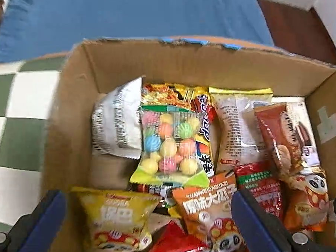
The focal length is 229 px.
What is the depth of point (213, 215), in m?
0.212
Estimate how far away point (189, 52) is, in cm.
22.5
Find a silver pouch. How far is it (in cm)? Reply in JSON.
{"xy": [116, 124], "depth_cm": 23.0}
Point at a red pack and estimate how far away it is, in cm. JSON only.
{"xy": [172, 250], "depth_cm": 19.6}
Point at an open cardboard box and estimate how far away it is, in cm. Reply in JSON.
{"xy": [79, 105], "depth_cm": 23.2}
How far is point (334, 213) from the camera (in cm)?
21.0
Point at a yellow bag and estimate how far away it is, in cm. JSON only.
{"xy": [116, 217], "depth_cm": 19.4}
